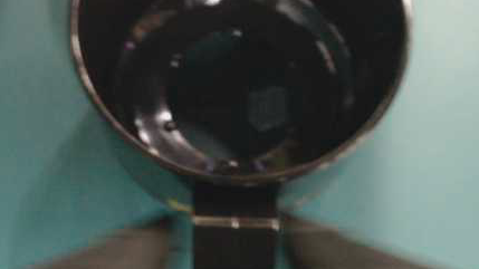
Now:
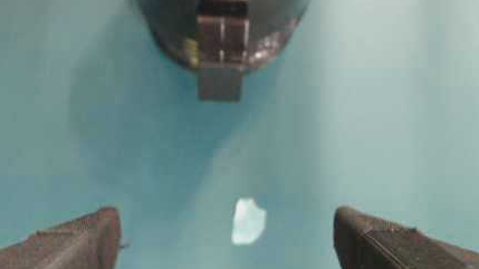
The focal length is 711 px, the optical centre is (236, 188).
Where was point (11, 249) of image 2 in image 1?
on the gripper
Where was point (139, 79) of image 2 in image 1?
[109, 222]
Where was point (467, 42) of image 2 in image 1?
out of view
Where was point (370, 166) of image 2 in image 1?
out of view
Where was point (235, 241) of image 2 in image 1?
out of view
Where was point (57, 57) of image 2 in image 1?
out of view
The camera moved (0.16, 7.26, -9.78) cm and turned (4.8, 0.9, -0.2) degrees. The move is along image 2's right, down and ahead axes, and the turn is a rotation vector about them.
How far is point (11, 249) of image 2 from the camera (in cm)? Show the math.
Same point in image 1: it moves with the camera, so can't triangulate
Depth by eye ≈ 12.5 cm
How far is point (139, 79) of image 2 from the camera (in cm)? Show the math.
Same point in image 1: (109, 222)
Lens distortion: small
Corrected for the turn = (109, 222) rotated by (-4.8, -0.9, 0.2) degrees = (96, 282)
Parallax in y = 282 − 79 = 203 px
Pixels from centre = 282 − 188 = 94 px
Depth = (focal length × move down − pixels from centre × move ahead) / parallax = (711 × 7.26 − 94 × (-9.78)) / 203 = (5161.86 − (-919.32)) / 203 = 6081.18 / 203 = 30.0 cm
